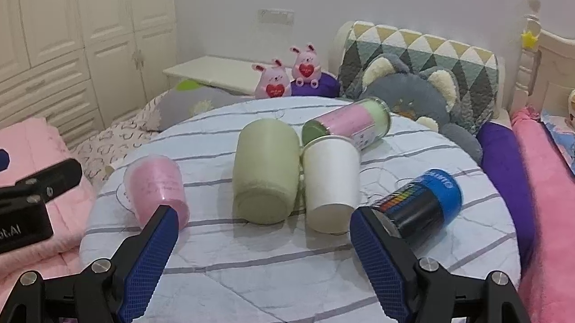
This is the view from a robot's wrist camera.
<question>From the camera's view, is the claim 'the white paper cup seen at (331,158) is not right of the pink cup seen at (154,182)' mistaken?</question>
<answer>yes</answer>
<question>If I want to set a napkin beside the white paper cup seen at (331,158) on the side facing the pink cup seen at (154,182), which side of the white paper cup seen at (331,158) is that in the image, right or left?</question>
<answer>left</answer>
